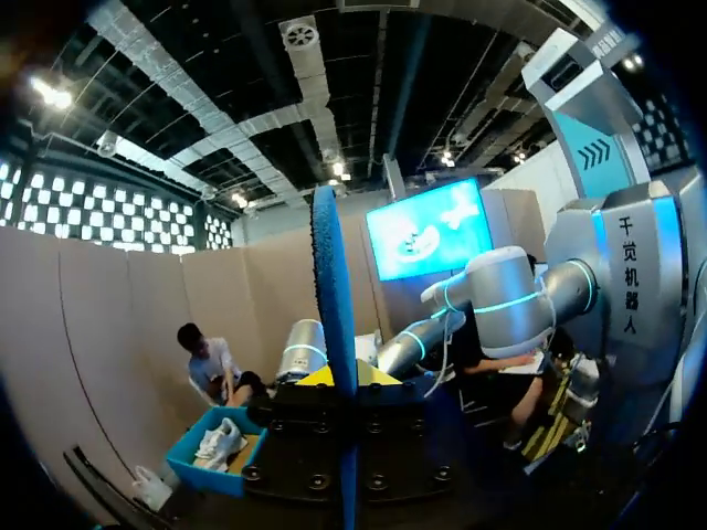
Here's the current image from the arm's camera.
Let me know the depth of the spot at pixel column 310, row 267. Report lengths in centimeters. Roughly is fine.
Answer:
Around 251 cm.
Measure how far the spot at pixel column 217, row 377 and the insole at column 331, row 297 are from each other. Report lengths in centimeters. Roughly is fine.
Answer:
They're about 195 cm apart.
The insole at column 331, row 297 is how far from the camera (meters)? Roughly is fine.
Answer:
Looks like 0.07 m.
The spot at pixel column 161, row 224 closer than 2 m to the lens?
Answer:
no
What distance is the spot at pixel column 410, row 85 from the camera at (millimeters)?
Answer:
Maybe 3188 mm.
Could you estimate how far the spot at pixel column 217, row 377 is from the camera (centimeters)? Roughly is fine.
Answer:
149 cm.
